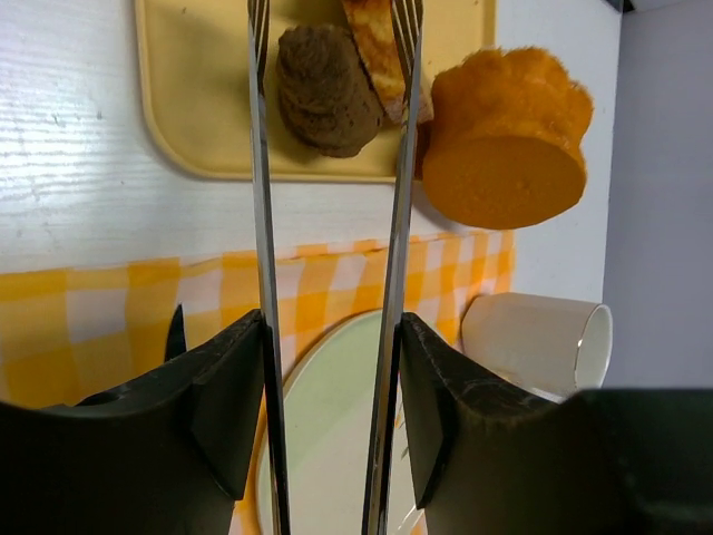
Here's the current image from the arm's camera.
The spot at (364,429) or the spot at (145,52), farther from camera?
The spot at (364,429) is the more distant one.
From the camera's point of view, is the spot at (147,226) more than 400 mm away?
no
Farther one, the spot at (128,512) or the spot at (221,414)?
The spot at (221,414) is more distant.
